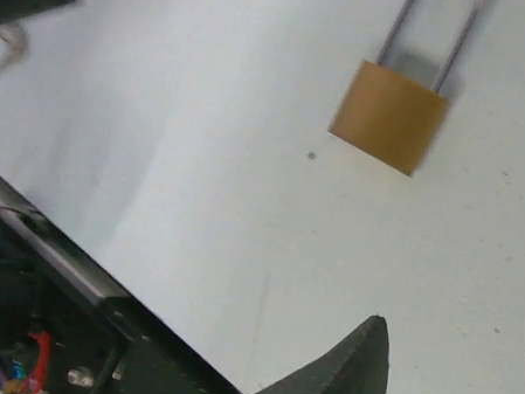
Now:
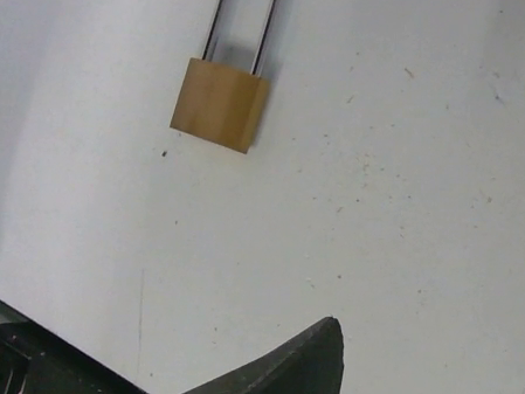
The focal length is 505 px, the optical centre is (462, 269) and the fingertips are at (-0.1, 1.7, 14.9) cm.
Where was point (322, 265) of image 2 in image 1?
[478, 314]
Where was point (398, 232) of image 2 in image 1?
out of view
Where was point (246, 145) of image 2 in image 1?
[410, 166]
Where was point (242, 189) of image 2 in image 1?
[397, 214]
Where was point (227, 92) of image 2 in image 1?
[400, 105]
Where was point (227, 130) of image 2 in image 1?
[392, 146]
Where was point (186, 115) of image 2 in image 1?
[348, 120]
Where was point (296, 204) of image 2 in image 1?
[458, 241]
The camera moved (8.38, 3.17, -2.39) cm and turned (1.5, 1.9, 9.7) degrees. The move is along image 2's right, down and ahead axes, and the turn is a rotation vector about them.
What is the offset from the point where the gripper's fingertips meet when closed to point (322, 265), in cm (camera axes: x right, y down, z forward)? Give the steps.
Same point in image 1: (478, 314)
Lens distortion: small
Without the rotation = (478, 314) rotated by (-1.5, -1.9, -9.7) degrees = (470, 325)
Disparity in x = 470 - 322 = 148 px
Pixels from centre = 470 - 462 = 8 px
Depth = (focal length · move right - pixels from centre · move ahead) / disparity = (505 · 8.38 - 8 · (-2.39)) / 148 = (4231.9 - (-19.12)) / 148 = 4251.02 / 148 = 28.7 cm
Right of the camera = (x - centre x) · depth / focal length = (322 - 462) · 28.7 / 505 = -8.0 cm
Down from the camera = (y - centre y) · depth / focal length = (265 - 269) · 28.7 / 505 = -0.2 cm
Offset = (right, down, depth) - fingertips = (-8.0, -0.2, 28.7) - (-0.1, 1.7, 14.9) = (-7.9, -1.9, 13.8) cm
Is that point where the fingertips would close? no
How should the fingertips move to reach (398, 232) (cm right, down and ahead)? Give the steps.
Same point in image 1: out of view, so can't triangulate
Depth ≈ 27.3 cm
Right of the camera = (x - centre x) · depth / focal length = (398 - 462) · 27.3 / 505 = -3.5 cm
Down from the camera = (y - centre y) · depth / focal length = (232 - 269) · 27.3 / 505 = -2.0 cm
Offset = (right, down, depth) - fingertips = (-3.5, -2.0, 27.3) - (-0.1, 1.7, 14.9) = (-3.4, -3.7, 12.4) cm
Is that point where the fingertips would close? no
